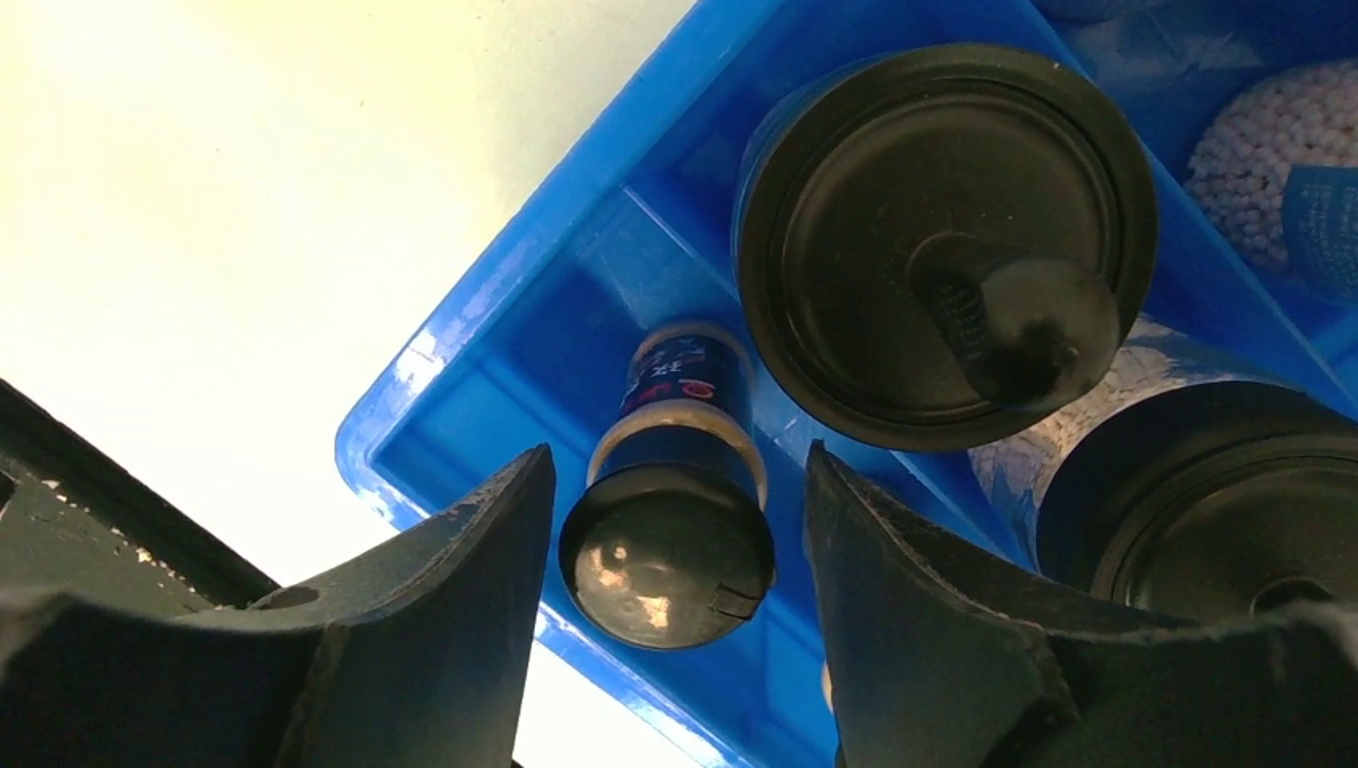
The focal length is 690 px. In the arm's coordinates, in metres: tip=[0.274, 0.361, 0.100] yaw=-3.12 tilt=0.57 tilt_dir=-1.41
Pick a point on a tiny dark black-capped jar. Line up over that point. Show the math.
Tiny dark black-capped jar: pixel (666, 540)
Going straight down, the gripper lands at: (677, 462)
Error right in the image ≈ 0.000 m
Error up in the image ≈ -0.004 m
Image right, in the arm's axes = (cos(yaw), sin(yaw)) = (cos(-3.12), sin(-3.12)) = (-1.000, -0.022)
Image up, in the arm's axes = (-sin(yaw), cos(yaw)) = (0.022, -1.000)
Move = error right × image right + error up × image up = 0.000 × (-1.000, -0.022) + (-0.004) × (0.022, -1.000) = (0.000, 0.004) m
Goal = tip + move = (0.274, 0.361) + (0.000, 0.004) = (0.274, 0.365) m
Length of the move = √(0.000² + 0.004²) = 0.004 m
Lined up to begin with (within 0.02 m)? 0.004 < 0.02, so yes
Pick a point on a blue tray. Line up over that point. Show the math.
Blue tray: pixel (606, 263)
Going straight down, the gripper lands at: (677, 462)
Error right in the image ≈ -0.029 m
Error up in the image ≈ 0.030 m
Image right, in the arm's axes = (cos(yaw), sin(yaw)) = (cos(-3.12), sin(-3.12)) = (-1.000, -0.022)
Image up, in the arm's axes = (-sin(yaw), cos(yaw)) = (0.022, -1.000)
Move = error right × image right + error up × image up = -0.029 × (-1.000, -0.022) + 0.030 × (0.022, -1.000) = (0.030, -0.029) m
Goal = tip + move = (0.274, 0.361) + (0.030, -0.029) = (0.304, 0.332) m
Length of the move = √(0.030² + (-0.029)²) = 0.042 m
Lined up to begin with (within 0.02 m)? 0.042 ≥ 0.02, so no
